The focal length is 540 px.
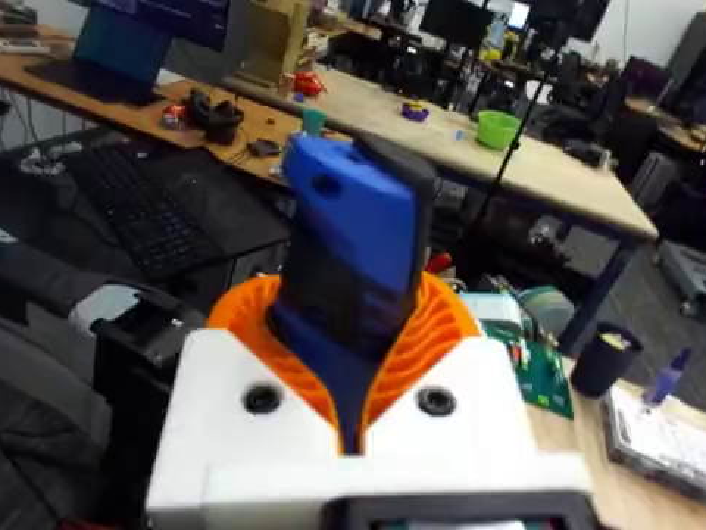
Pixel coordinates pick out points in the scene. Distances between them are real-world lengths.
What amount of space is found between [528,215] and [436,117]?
678 millimetres

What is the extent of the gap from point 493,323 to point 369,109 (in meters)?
1.718

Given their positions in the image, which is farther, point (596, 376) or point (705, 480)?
point (596, 376)

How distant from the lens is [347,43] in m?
4.993

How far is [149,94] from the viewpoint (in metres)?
1.715

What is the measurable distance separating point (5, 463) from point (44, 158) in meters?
1.844

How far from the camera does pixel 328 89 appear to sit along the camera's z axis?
2.586 m

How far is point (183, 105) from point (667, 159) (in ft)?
15.533

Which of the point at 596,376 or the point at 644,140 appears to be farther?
the point at 644,140

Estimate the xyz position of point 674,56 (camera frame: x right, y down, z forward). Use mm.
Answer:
(3836, -2494, 6534)

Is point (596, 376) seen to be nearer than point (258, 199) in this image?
Yes

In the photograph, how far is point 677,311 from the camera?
3.505m

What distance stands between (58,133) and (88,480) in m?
2.237

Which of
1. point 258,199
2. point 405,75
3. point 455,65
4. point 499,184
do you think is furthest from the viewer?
point 455,65

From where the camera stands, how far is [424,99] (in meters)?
3.004

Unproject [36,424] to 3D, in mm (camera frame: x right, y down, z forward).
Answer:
(-919, 463, 1531)

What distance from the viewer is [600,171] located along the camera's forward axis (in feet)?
9.149

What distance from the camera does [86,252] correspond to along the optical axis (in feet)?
7.457

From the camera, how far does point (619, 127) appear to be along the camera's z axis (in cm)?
572.8

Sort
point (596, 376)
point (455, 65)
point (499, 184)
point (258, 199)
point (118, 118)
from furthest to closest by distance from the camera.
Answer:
1. point (455, 65)
2. point (499, 184)
3. point (118, 118)
4. point (258, 199)
5. point (596, 376)

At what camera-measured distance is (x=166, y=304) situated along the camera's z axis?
1.365ft

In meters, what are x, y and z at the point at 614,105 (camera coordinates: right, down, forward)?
(3.041, -1.867, 6.366)

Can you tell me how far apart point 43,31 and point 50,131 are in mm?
1098
